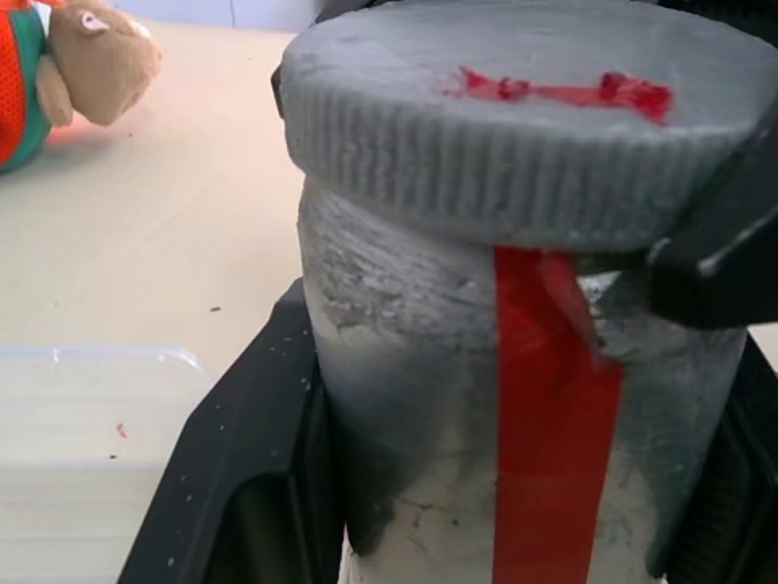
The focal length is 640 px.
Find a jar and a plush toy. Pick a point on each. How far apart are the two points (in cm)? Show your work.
Jar: pixel (514, 502), depth ≈ 6.0 cm
Plush toy: pixel (94, 57), depth ≈ 40.6 cm
Offset across the image ≈ 27.1 cm
Depth offset = 40.6 − 6.0 = 34.6 cm
Total distance = √(offset across the image² + depth offset²) = √(27.1² + 34.6²) = 43.9 cm
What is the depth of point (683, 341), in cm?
5.6
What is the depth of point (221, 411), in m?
0.063
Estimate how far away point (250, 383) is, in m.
0.066
